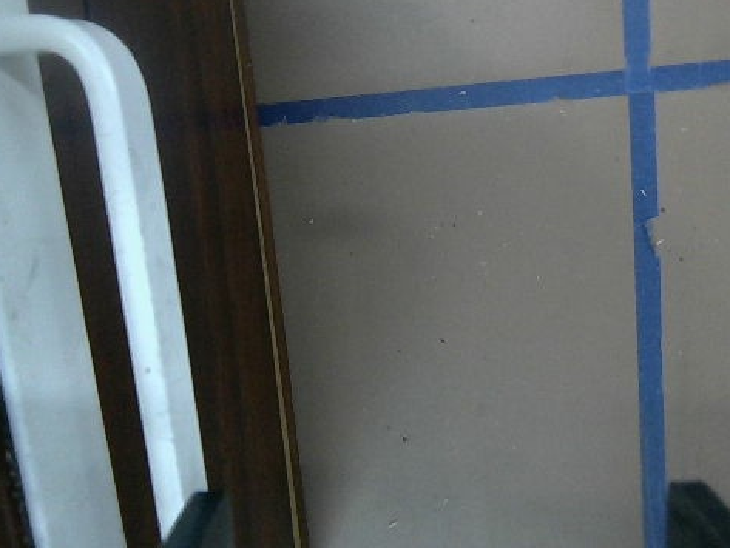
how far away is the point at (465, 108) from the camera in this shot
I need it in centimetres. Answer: 29 centimetres
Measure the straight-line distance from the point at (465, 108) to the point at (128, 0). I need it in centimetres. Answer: 14 centimetres
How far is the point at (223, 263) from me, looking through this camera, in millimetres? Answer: 272 millimetres
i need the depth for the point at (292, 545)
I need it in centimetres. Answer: 34 centimetres
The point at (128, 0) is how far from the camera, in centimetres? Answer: 22 centimetres
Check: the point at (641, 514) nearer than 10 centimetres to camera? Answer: Nope
